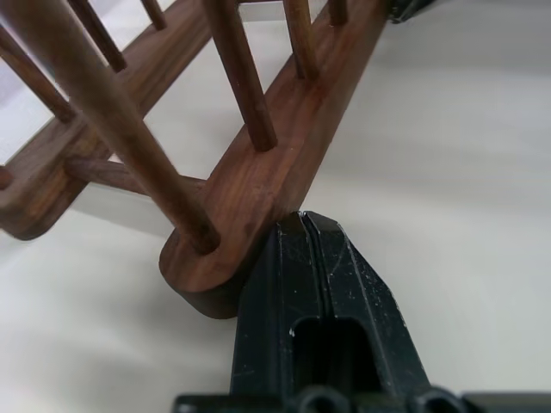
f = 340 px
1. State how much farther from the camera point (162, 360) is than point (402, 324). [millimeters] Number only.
26
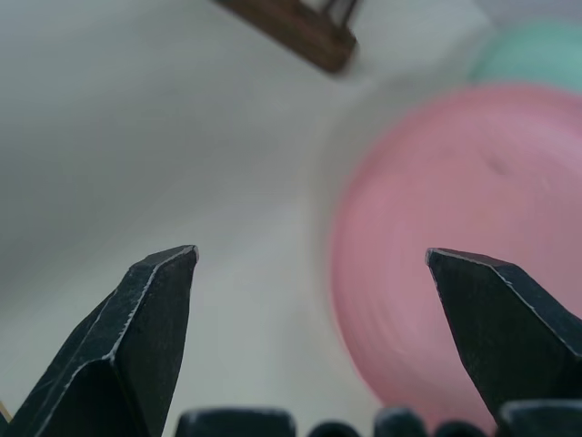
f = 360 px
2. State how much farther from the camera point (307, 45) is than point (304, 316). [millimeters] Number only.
34
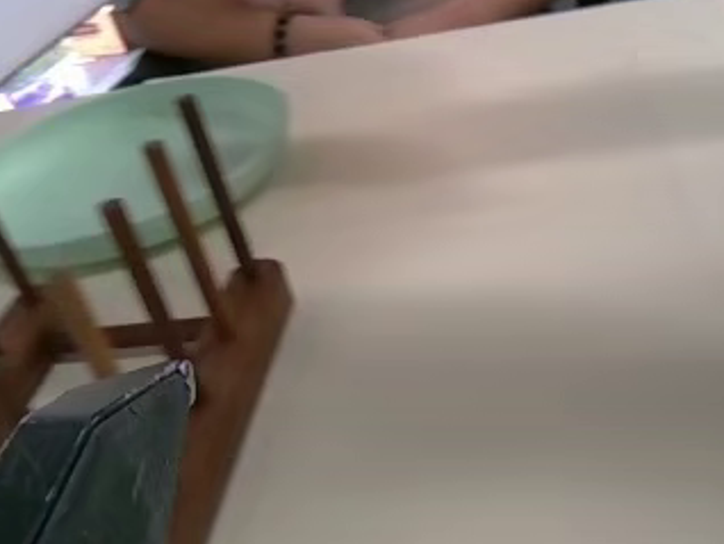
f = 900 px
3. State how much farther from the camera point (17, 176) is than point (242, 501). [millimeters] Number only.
234
